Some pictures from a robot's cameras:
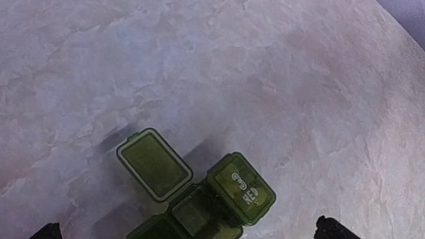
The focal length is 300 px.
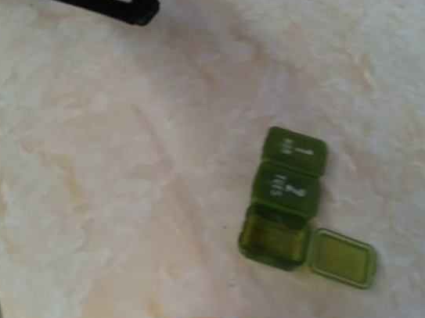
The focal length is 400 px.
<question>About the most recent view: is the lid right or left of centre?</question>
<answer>right</answer>
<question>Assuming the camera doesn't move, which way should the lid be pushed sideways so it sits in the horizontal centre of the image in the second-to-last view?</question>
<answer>right</answer>
